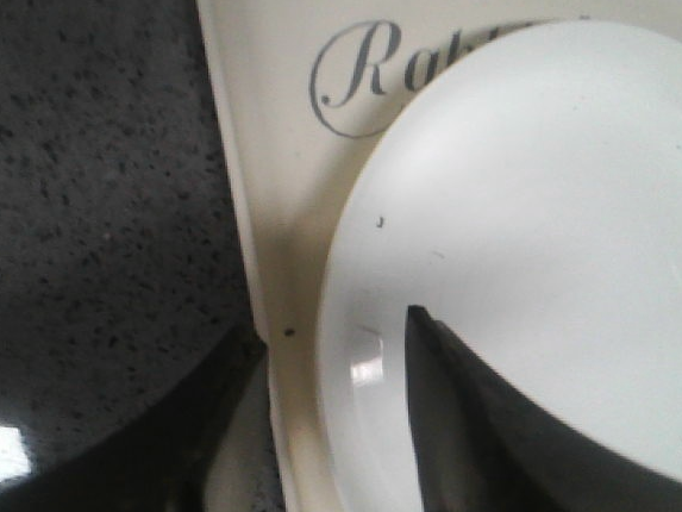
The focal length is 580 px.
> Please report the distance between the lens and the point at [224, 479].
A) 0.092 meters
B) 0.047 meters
A) 0.092 meters
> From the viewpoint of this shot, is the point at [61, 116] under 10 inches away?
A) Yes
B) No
A) Yes
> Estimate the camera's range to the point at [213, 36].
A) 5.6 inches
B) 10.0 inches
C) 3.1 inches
A) 5.6 inches
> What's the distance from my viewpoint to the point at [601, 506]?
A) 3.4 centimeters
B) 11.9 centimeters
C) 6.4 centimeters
C) 6.4 centimeters
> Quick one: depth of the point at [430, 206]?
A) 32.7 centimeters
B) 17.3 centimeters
B) 17.3 centimeters
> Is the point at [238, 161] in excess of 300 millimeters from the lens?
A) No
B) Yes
A) No
